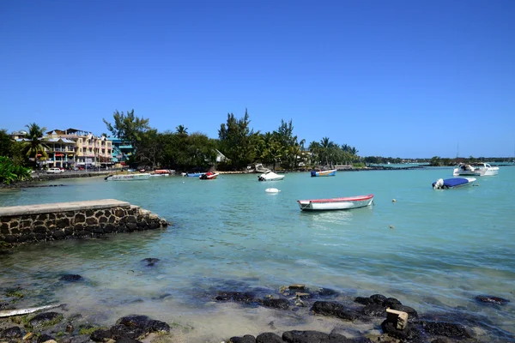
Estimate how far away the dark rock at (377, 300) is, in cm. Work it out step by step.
Edge pixels: (370, 296), (384, 301)
Actual size ≈ 35.7 cm
Size in the image = √((384 - 370)² + (301 - 296)²) = 15 px
Focal length ≈ 380 px
Distance from the camera = focal length × actual size / size in the image = 380 × 35.7 / 15 = 904.4 cm
